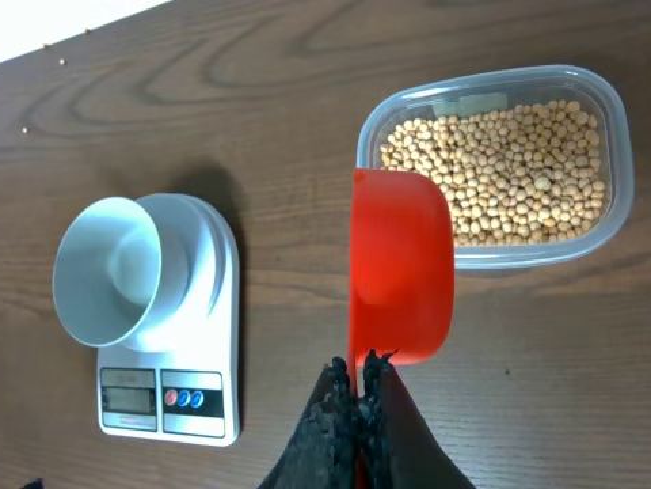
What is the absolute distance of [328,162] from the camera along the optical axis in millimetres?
387

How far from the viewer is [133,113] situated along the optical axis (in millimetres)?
498

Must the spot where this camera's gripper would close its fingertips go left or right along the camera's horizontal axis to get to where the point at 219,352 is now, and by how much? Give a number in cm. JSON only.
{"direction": "left", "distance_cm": 9.3}

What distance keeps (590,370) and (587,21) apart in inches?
10.00

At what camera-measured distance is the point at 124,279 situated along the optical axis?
0.409 m

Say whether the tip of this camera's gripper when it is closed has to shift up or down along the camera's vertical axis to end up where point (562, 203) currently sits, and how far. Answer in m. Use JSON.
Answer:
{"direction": "up", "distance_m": 0.059}

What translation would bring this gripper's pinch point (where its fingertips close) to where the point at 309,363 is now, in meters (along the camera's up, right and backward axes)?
(-0.063, -0.017, -0.269)

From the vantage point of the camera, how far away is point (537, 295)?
30.2cm

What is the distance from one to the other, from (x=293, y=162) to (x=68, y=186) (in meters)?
0.295

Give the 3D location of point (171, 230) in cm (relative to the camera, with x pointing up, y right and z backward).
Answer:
(1.2, -12.7, -37.2)

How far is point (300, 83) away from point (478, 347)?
28.0 centimetres

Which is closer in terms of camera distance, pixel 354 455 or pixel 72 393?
pixel 354 455

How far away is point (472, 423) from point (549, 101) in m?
0.224

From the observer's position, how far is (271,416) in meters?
0.371

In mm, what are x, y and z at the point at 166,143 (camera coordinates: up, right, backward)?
(107, -167, -470)

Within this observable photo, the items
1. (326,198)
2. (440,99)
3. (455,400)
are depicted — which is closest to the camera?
(440,99)

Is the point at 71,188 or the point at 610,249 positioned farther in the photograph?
the point at 71,188

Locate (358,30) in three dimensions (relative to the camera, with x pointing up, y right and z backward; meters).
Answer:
(0.194, 0.031, -0.397)

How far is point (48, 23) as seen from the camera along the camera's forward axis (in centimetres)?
54.6

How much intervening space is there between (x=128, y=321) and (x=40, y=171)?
0.281 metres

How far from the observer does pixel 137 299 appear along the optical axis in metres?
0.400

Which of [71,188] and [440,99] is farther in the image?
[71,188]

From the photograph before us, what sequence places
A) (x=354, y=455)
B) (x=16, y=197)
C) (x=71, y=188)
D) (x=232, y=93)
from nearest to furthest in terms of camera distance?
(x=354, y=455)
(x=232, y=93)
(x=71, y=188)
(x=16, y=197)

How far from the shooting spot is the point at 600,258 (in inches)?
11.42

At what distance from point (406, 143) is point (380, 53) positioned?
0.410 feet

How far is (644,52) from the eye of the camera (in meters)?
0.299

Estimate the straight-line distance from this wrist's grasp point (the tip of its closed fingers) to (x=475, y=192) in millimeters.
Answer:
218
